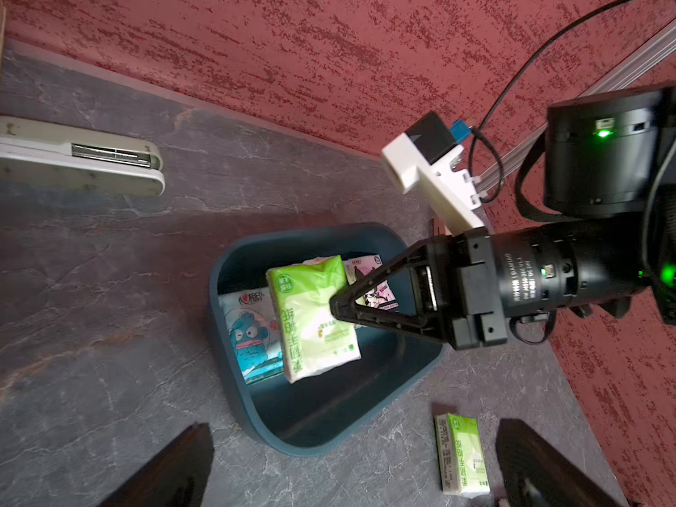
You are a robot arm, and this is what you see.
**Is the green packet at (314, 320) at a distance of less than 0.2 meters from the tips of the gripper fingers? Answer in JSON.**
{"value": true}

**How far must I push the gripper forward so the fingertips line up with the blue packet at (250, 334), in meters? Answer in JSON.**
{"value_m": 0.132}

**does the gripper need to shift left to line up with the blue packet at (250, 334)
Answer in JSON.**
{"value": true}

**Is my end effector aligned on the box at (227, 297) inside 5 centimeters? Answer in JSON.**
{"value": false}

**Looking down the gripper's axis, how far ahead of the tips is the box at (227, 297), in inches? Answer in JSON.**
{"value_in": 5.8}

